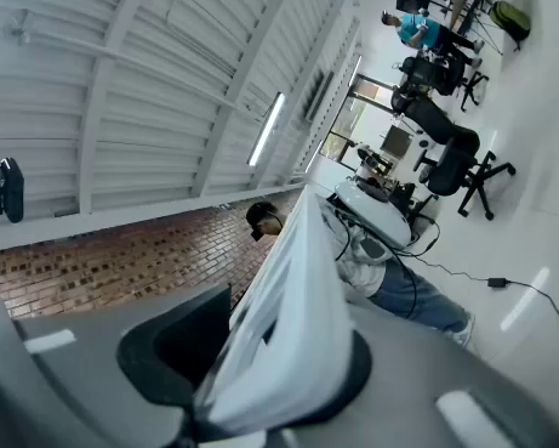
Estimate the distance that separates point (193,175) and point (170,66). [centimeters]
It's about 144.7 cm.
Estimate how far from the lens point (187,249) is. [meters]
Close to 1.510 m.
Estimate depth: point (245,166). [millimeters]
It's 3333 mm away.
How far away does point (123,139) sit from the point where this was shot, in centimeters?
About 120.0 cm.
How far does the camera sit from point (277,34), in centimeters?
The depth is 184.6 cm.
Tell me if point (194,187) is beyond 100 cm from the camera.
yes
